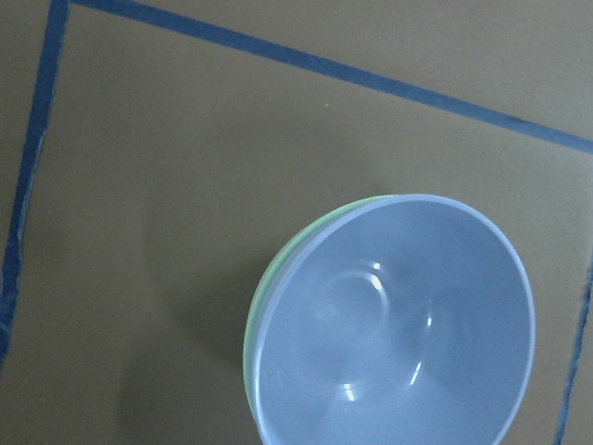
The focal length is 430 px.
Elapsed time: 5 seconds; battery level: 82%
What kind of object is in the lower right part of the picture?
Stacked plastic bowls

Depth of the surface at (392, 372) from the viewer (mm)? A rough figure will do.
Its depth is about 264 mm.

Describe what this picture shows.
A translucent pale blue bowl is nested in a light green one on a brownish surface crossed by dark blue lines.

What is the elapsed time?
5 seconds

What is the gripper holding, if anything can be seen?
No gripper is visible

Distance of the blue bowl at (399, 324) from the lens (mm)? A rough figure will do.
Approximately 266 mm.

